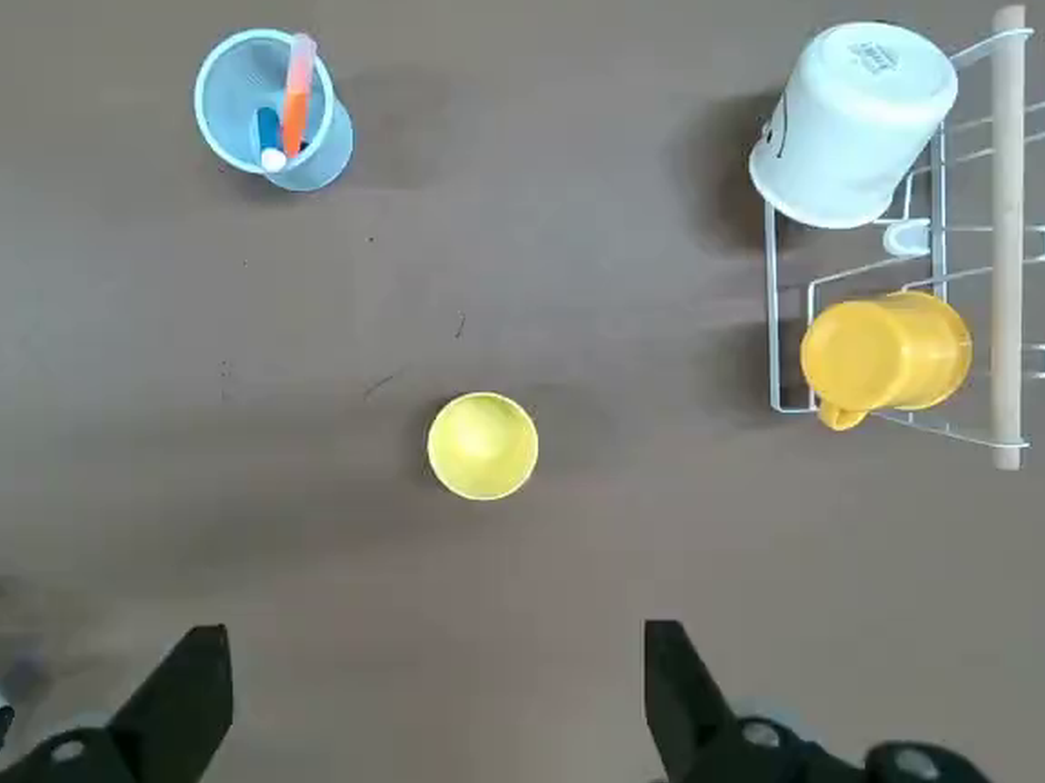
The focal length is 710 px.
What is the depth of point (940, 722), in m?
0.586
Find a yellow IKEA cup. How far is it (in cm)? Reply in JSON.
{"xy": [898, 349], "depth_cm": 39.5}
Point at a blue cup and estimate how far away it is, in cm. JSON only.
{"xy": [244, 71], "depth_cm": 47.6}
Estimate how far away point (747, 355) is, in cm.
55.6
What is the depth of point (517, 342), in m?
0.560
